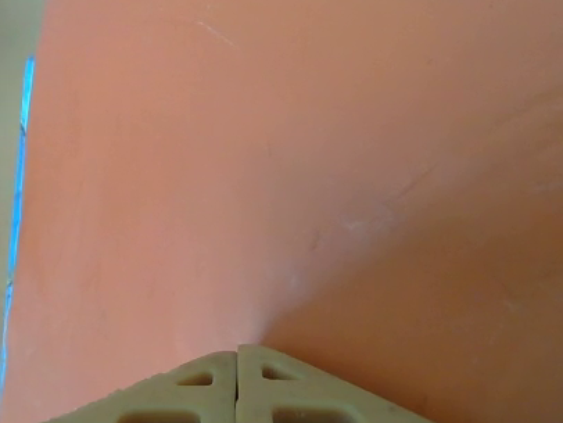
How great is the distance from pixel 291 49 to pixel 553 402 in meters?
0.056

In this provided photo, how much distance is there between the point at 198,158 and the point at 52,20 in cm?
5.9

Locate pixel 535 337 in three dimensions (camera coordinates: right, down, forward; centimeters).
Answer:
(2.9, 1.4, 6.6)

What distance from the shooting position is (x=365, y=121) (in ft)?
0.245

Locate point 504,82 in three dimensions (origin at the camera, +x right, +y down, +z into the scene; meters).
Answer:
(0.026, -0.015, 0.064)

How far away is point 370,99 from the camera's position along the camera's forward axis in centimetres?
7.4

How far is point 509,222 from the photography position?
0.066 m

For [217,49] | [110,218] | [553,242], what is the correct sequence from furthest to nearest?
1. [110,218]
2. [217,49]
3. [553,242]

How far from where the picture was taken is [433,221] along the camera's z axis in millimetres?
71

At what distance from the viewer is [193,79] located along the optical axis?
0.309ft

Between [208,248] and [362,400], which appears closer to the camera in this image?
[362,400]

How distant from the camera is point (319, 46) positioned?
0.078 meters

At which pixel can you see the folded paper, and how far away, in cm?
(380, 97), 7.3 cm

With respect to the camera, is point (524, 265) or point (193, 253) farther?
point (193, 253)

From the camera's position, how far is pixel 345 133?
0.077 m

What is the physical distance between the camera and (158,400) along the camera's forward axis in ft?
0.243
